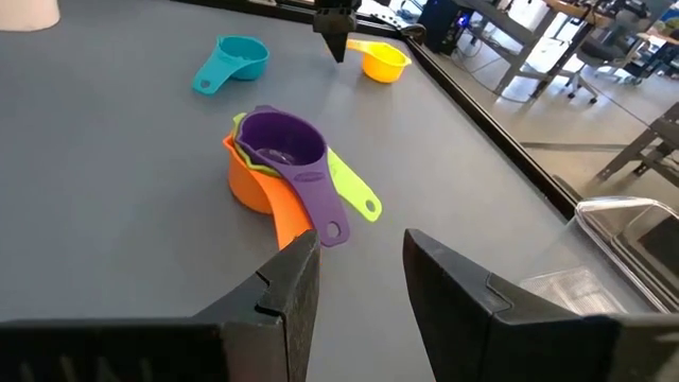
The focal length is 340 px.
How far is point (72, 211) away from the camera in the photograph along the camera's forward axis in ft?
0.820

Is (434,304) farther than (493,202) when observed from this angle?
No

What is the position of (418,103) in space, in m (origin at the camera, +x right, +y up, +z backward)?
(0.131, 0.144, -0.563)

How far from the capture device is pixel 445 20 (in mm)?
3654

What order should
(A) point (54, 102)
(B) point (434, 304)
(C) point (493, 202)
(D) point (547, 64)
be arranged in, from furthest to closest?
(D) point (547, 64) → (C) point (493, 202) → (A) point (54, 102) → (B) point (434, 304)

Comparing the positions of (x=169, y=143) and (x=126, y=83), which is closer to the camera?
(x=169, y=143)

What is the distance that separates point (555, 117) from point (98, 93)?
4122mm

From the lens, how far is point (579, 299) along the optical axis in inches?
14.06

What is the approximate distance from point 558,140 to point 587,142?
424 mm

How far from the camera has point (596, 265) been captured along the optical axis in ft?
1.331

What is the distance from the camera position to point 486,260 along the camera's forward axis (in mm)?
356

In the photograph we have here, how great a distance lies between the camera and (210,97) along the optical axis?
15.78 inches

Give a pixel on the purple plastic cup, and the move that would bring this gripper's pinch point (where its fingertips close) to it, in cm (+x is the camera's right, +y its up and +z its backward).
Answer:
(282, 142), offset (-6.1, 6.5, -21.5)

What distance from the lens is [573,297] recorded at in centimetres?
35.6

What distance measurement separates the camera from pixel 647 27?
3.538 meters

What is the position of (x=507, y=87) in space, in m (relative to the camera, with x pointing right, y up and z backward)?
(1.840, 1.132, -3.734)

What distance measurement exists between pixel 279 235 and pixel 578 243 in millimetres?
395

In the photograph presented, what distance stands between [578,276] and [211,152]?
0.415m
